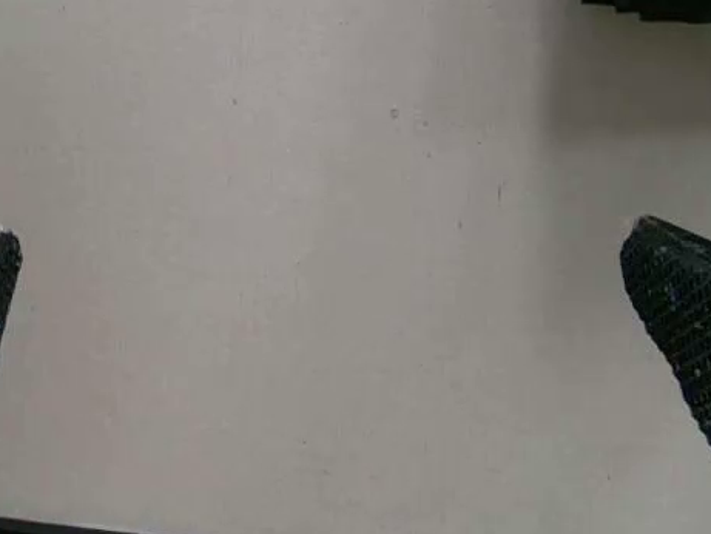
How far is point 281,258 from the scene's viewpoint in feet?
1.909

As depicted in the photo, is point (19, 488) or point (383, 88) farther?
point (19, 488)

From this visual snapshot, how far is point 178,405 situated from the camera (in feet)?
2.086

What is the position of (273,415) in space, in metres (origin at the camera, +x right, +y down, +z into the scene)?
(-0.071, 0.094, 0.638)

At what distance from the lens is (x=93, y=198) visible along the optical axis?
56.6 cm

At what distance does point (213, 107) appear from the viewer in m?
0.539

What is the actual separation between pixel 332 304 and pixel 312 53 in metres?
0.153

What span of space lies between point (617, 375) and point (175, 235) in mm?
351

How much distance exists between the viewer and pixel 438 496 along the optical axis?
26.14 inches

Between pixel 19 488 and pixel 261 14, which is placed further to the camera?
pixel 19 488

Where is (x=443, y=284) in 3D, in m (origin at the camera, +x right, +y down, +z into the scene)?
(0.064, 0.009, 0.586)

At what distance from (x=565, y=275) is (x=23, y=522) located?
52.6 centimetres

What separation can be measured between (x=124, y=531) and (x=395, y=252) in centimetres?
34.6

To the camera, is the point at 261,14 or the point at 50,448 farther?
the point at 50,448

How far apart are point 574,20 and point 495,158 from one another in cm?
8.7

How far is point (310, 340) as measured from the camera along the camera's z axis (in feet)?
1.998

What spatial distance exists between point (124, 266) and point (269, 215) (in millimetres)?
124

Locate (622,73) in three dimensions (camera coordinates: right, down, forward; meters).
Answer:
(0.177, -0.098, 0.525)

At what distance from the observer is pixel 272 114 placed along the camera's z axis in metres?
0.540

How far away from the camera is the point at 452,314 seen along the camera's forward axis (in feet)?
1.956

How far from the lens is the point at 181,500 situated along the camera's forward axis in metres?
0.689
